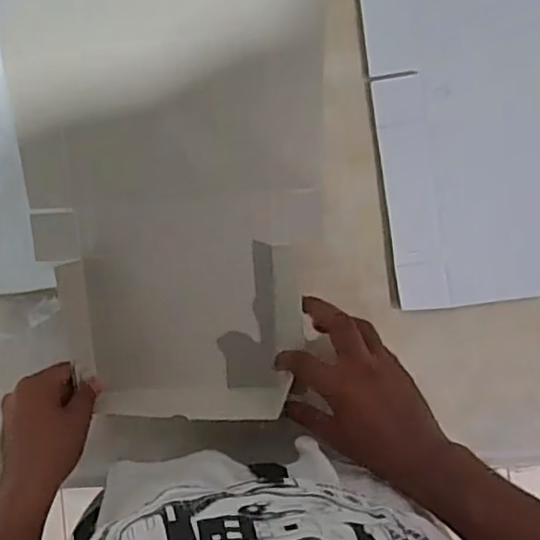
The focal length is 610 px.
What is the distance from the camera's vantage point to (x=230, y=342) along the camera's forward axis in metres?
0.52

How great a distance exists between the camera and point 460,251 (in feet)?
1.81

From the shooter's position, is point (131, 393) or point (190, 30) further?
point (131, 393)

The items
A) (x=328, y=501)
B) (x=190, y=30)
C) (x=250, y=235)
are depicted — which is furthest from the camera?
(x=250, y=235)

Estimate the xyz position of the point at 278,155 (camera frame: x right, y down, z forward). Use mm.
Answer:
(3, -85, 492)

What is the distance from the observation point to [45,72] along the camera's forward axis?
0.46 metres

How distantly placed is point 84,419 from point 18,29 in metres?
0.29

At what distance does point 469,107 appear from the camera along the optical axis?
1.816 feet

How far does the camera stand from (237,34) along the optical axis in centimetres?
45.8

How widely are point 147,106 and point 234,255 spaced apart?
134 mm

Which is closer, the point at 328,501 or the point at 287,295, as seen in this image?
the point at 328,501

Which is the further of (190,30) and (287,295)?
(287,295)

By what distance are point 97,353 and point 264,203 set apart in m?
0.19

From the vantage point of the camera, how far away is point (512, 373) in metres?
0.54

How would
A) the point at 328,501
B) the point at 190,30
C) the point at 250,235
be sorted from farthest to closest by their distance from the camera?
the point at 250,235, the point at 190,30, the point at 328,501

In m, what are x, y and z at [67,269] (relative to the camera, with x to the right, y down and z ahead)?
(-0.172, 0.000, 0.502)

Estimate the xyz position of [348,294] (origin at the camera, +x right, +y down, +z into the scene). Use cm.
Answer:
(6.4, 2.4, 54.7)

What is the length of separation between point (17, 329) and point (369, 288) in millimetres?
311

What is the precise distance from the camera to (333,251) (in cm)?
54.8

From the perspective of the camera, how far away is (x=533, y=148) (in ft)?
1.80

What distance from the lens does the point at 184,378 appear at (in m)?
0.53

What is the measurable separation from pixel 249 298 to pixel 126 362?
12.1 centimetres

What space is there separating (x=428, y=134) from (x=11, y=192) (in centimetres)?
35.8
